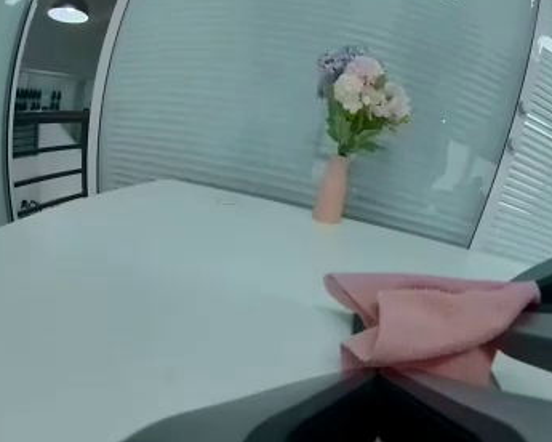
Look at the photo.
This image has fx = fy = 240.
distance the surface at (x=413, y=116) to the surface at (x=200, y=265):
48 centimeters
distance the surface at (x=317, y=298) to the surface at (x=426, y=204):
41 centimeters
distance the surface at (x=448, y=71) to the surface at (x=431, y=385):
59 centimeters
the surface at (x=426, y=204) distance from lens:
47 centimeters
